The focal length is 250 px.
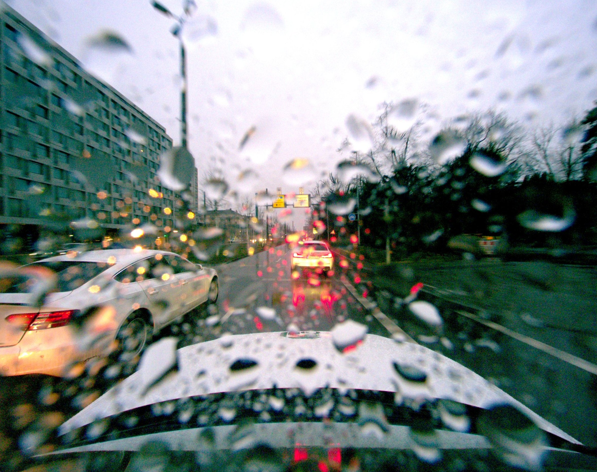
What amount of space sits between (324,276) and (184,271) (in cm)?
622

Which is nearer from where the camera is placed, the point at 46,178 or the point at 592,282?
the point at 592,282

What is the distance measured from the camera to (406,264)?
46.1 ft

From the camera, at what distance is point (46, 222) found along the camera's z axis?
119ft

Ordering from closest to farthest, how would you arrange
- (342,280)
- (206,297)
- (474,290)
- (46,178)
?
(206,297)
(474,290)
(342,280)
(46,178)

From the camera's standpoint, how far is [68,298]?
2372mm

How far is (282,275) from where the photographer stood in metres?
9.86

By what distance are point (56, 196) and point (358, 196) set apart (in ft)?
151

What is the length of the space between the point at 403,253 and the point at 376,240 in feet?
7.91

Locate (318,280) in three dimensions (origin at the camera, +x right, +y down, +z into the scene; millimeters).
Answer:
(792, 1729, 9723)

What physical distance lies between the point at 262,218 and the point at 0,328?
1229 inches

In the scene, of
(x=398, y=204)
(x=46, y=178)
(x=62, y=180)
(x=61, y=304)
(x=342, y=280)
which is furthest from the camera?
(x=62, y=180)

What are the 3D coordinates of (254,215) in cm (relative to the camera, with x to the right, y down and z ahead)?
(-582, -265, 3258)

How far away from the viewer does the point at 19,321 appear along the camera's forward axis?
76.1 inches

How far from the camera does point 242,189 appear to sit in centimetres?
3207

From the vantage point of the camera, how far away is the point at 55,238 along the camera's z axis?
7.48 meters

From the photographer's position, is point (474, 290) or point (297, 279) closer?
point (474, 290)

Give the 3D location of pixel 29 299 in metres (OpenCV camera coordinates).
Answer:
(-2.33, 0.54, 2.12)

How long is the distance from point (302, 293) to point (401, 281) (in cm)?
374

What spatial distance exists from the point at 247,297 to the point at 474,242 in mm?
17434

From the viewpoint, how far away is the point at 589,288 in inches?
274

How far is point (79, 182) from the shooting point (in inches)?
1657

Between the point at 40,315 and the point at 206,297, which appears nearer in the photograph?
the point at 40,315
